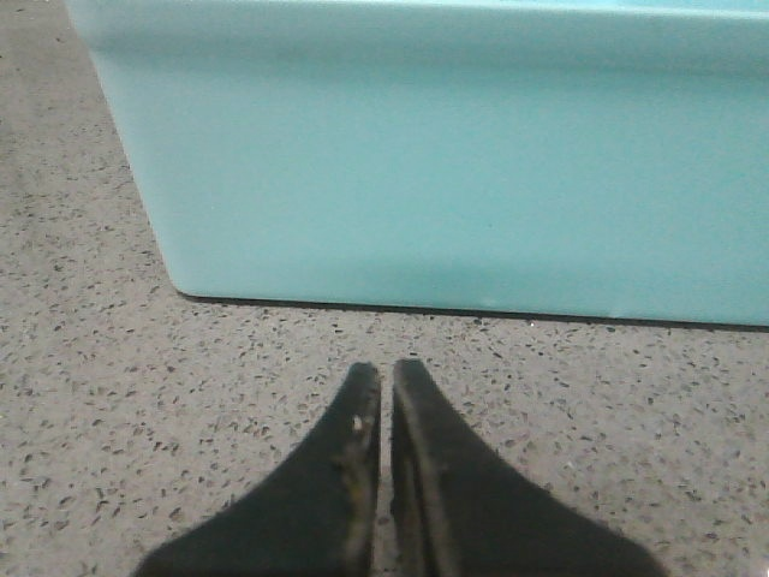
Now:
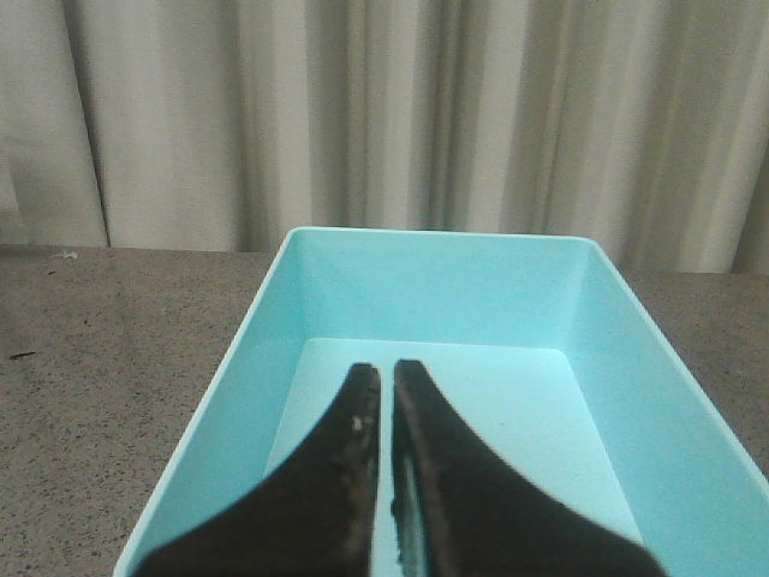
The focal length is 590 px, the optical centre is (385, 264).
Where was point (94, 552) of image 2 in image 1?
[68, 179]
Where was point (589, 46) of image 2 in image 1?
out of view
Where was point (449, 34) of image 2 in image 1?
out of view
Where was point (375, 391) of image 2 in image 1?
on the gripper
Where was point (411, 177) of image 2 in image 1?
out of view
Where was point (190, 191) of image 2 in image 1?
out of view
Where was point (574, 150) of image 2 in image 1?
out of view
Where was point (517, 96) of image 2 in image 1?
out of view
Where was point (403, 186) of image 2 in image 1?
out of view
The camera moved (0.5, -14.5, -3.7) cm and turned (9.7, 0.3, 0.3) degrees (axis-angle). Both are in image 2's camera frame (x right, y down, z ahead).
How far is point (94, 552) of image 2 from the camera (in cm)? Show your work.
Same point in image 1: (68, 179)
Lens distortion: small
With the camera's turn undone = (68, 179) rotated by (-9.7, -0.3, -0.3) degrees = (67, 281)
Disparity in y = 281 - 552 = -271 px
Pixels from centre = 281 - 264 = 17 px
Depth = (focal length * move down - pixels from centre * move ahead) / disparity = (590 * (-14.5) - 17 * (-3.7)) / (-271) = (-8555 - (-62.9)) / (-271) = -8492.1 / (-271) = 31.3 cm
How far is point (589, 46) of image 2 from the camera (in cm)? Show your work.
Same point in image 1: out of view, so can't triangulate
Depth ≈ 59.8 cm
